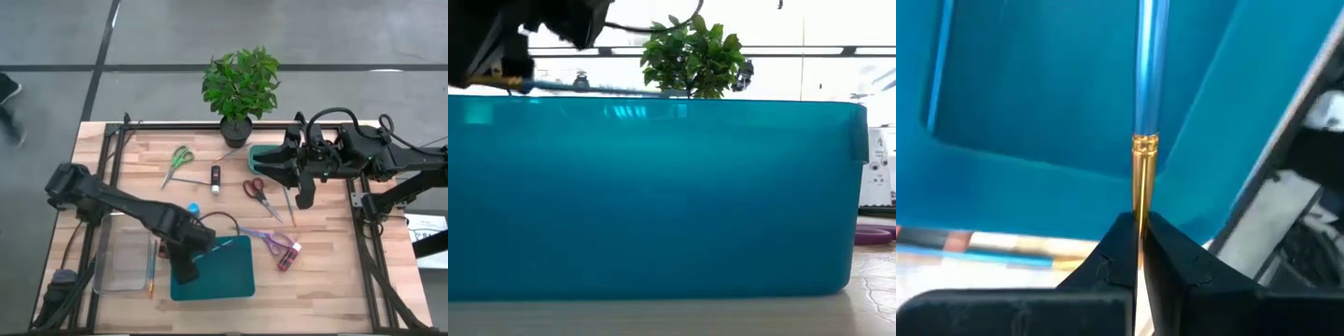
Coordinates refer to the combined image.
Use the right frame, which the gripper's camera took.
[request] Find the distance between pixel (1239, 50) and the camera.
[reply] 7.6 inches
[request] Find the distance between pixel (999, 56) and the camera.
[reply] 6.3 inches
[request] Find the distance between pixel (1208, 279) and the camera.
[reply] 2.4 inches
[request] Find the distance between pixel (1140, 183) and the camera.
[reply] 3.7 inches
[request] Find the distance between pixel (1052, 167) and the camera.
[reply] 7.9 inches
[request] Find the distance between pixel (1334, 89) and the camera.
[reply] 10.3 inches
